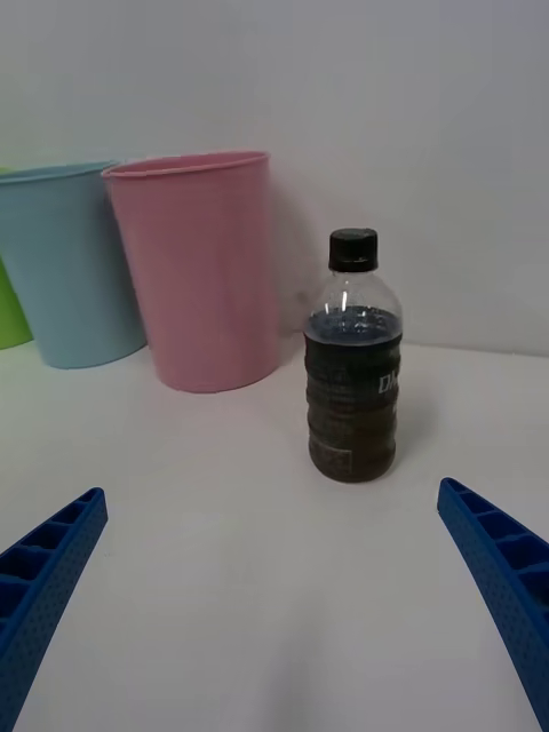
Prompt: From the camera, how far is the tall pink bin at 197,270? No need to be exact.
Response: 412 mm.

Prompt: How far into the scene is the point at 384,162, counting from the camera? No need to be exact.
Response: 459 mm.

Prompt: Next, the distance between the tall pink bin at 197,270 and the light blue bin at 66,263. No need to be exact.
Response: 178 mm.

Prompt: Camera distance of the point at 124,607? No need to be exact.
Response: 268 mm.

